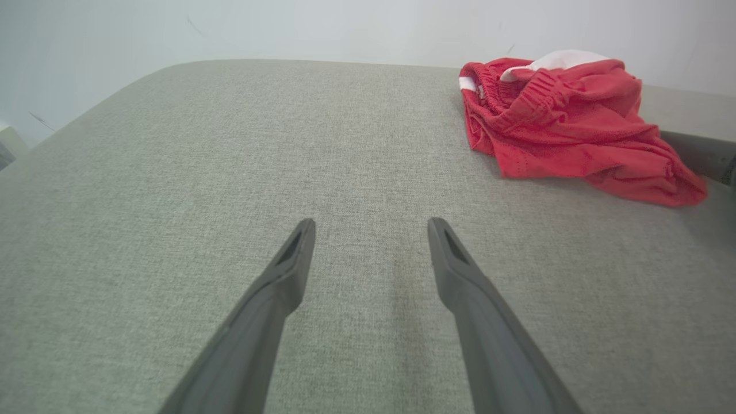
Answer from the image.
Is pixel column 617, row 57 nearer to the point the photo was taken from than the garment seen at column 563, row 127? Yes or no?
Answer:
no
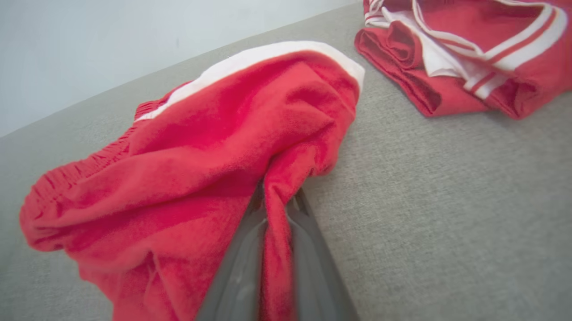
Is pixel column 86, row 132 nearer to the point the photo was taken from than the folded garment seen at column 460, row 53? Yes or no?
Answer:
no
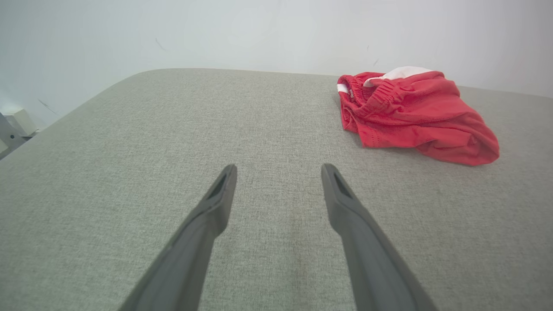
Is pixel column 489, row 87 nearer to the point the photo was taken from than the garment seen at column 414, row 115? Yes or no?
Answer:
no
